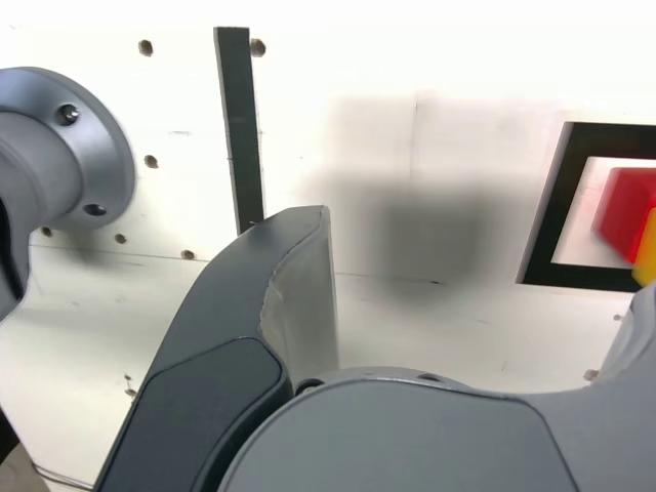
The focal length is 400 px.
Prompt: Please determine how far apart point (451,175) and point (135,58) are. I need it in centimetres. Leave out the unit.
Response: 19.4

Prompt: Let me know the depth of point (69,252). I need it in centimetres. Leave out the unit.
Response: 30.3

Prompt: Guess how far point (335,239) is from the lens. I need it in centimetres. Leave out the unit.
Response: 26.8

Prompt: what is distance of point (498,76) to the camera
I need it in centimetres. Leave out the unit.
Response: 20.7

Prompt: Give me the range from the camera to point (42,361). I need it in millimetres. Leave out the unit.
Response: 375

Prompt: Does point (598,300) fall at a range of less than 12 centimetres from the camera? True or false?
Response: false

